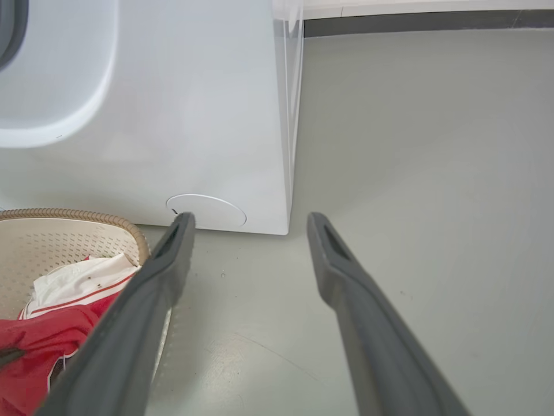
Q: Please give distance of the point at (553, 92) from the round cap seen at (206, 209). In mm, please.
A: 718 mm
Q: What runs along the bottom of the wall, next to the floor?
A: A dark skirting strip runs along the bottom of the wall.
Q: Can you estimate how far the point at (494, 126) is from the point at (280, 327) (mm)?
A: 535 mm
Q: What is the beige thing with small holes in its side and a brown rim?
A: It is a laundry basket.
Q: Say whether the point at (386, 178) sits closer to the lens than the round cap seen at (206, 209) does.
A: no
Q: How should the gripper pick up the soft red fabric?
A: Pinch a loose fold and lift.
Q: Estimate depth: the point at (35, 178). In mm, please.
A: 355 mm
